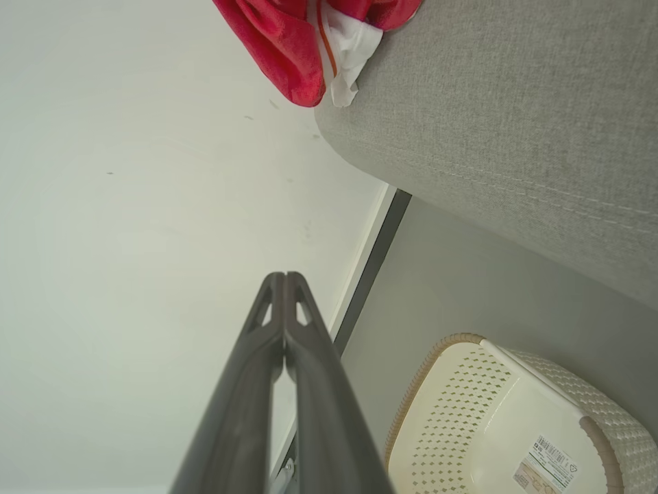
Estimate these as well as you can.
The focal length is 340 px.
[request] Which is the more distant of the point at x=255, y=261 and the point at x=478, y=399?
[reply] point at x=255, y=261
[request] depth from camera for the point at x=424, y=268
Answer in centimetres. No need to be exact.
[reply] 69
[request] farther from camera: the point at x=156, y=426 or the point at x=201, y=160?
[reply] point at x=156, y=426
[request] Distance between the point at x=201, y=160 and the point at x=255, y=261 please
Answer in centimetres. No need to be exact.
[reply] 23
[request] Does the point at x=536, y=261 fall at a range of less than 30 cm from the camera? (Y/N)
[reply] N
